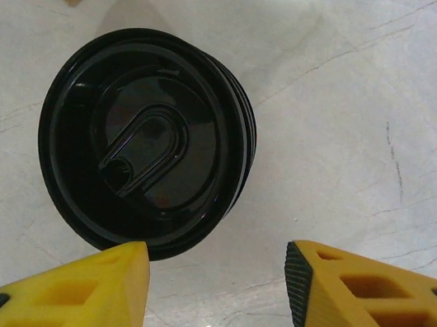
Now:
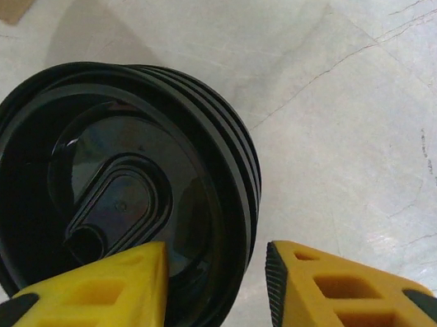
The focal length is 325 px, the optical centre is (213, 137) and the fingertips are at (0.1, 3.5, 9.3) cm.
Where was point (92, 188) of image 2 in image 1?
[128, 129]
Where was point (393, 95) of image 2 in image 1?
[366, 92]
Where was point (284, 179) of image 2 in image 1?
[275, 152]
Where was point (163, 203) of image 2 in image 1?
[181, 145]
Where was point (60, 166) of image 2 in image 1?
[103, 113]
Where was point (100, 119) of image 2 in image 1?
[140, 77]
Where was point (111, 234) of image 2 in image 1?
[137, 166]
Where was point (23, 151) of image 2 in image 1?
[80, 95]
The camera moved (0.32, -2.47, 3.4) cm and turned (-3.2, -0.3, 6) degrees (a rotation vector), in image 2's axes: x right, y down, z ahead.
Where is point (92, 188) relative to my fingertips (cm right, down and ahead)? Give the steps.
Same point in image 1: (128, 129)
Lens distortion: small
Corrected for the turn = (128, 129) rotated by (3.2, 0.3, -6) degrees = (128, 120)
Shift in y = 120 − 188 = -68 px
Pixels from centre = 120 − 137 = -17 px
Depth = (focal length × move down − pixels from centre × move ahead) / shift = (325 × (-2.47) − (-17) × 3.4) / (-68) = (-802.75 − (-57.8)) / (-68) = -744.95 / (-68) = 11.0 cm
Right of the camera = (x − centre x) × depth / focal length = (92 − 213) × 11.0 / 325 = -4.1 cm
Down from the camera = (y − centre y) × depth / focal length = (188 − 137) × 11.0 / 325 = 1.7 cm
From the fingertips = (right, down, depth) − fingertips = (-4.1, 1.7, 11.0) − (0.1, 3.5, 9.3) = (-4.2, -1.8, 1.7) cm
Would closing now pinch that exact spot? no
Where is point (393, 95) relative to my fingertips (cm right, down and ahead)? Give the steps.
Same point in image 1: (366, 92)
Lens distortion: small
Corrected for the turn = (366, 92) rotated by (3.2, 0.3, -6) degrees = (363, 57)
Shift in y = 57 − 95 = -38 px
Pixels from centre = 57 − 137 = -80 px
Depth = (focal length × move down − pixels from centre × move ahead) / shift = (325 × (-2.47) − (-80) × 3.4) / (-38) = (-802.75 − (-272)) / (-38) = -530.75 / (-38) = 14.0 cm
Right of the camera = (x − centre x) × depth / focal length = (393 − 213) × 14.0 / 325 = 7.8 cm
Down from the camera = (y − centre y) × depth / focal length = (95 − 137) × 14.0 / 325 = -1.8 cm
From the fingertips = (right, down, depth) − fingertips = (7.8, -1.8, 14.0) − (0.1, 3.5, 9.3) = (7.7, -5.3, 4.7) cm
Would closing now pinch that exact spot? no
